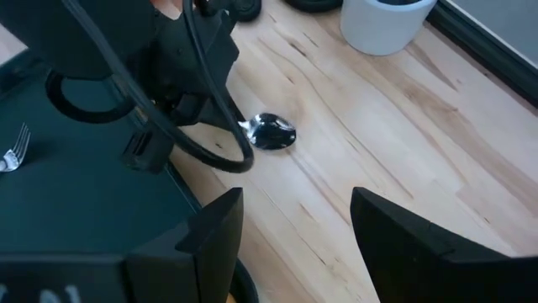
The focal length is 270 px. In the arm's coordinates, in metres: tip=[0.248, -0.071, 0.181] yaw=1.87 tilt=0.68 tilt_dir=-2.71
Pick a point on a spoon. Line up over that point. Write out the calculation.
Spoon: pixel (270, 130)
Spot straight below the gripper: (300, 226)
Error right in the image ≈ -0.031 m
Error up in the image ≈ 0.104 m
Image right, in the arm's axes = (cos(yaw), sin(yaw)) = (cos(1.87), sin(1.87)) = (-0.295, 0.956)
Image up, in the arm's axes = (-sin(yaw), cos(yaw)) = (-0.956, -0.295)
Move = error right × image right + error up × image up = -0.031 × (-0.295, 0.956) + 0.104 × (-0.956, -0.295) = (-0.090, -0.060) m
Goal = tip + move = (0.248, -0.071) + (-0.090, -0.060) = (0.158, -0.131) m
Length of the move = √((-0.090)² + (-0.060)²) = 0.108 m
Lined up before the move (within 0.02 m)? 0.108 ≥ 0.02, so no
